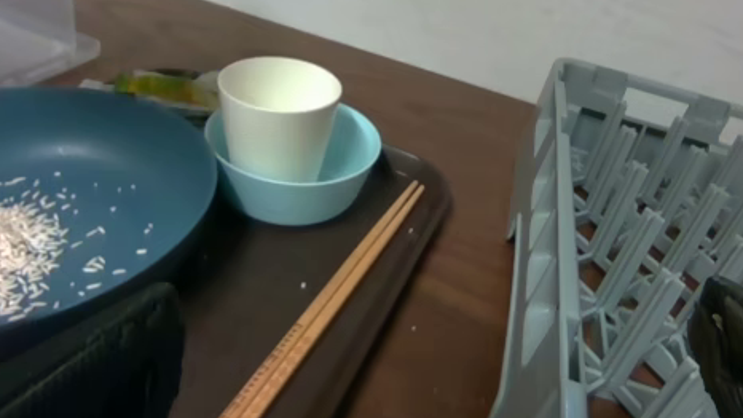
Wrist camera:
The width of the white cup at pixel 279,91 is 6.6 centimetres.
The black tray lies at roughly 30.8 centimetres from the camera.
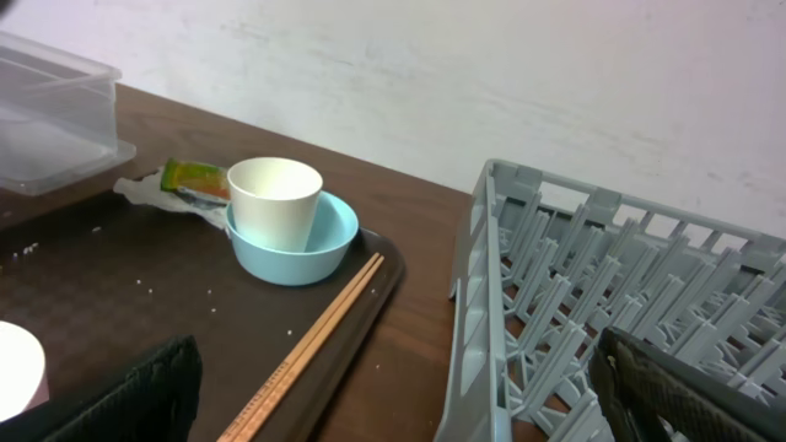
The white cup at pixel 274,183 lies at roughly 34.8 centimetres from the camera.
